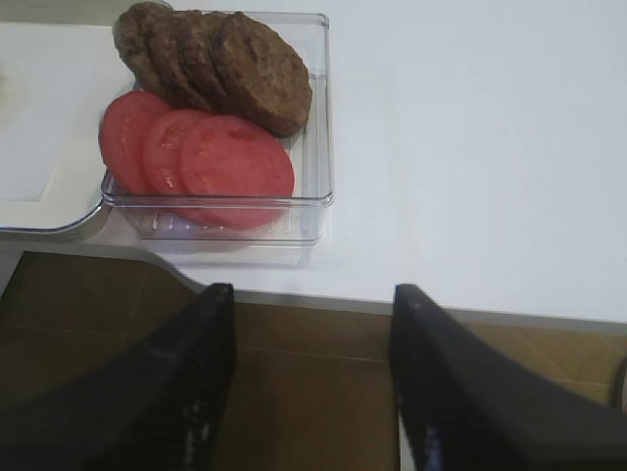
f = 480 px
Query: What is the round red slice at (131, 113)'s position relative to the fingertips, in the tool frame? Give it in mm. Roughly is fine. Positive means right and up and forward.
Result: -111, +21, +193
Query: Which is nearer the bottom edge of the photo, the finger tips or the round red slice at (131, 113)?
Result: the finger tips
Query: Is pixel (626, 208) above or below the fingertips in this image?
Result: above
